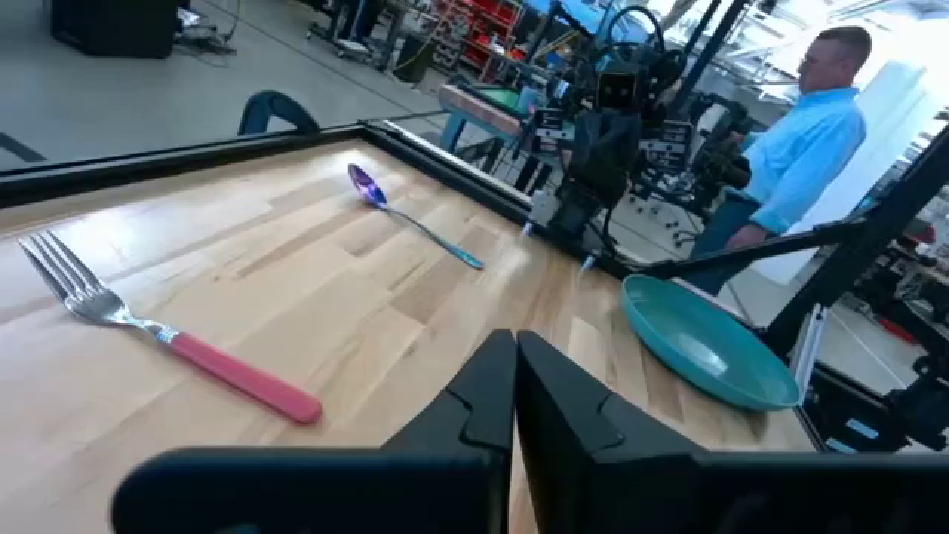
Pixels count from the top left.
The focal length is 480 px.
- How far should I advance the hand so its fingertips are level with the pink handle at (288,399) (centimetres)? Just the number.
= 14
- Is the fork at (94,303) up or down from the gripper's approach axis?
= down
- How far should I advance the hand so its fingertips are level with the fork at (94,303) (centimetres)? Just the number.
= 16
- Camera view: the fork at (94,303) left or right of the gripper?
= left
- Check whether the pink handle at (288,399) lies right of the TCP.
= Nope
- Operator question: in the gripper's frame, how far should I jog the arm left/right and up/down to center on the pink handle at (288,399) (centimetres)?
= 12 to the left / 11 down
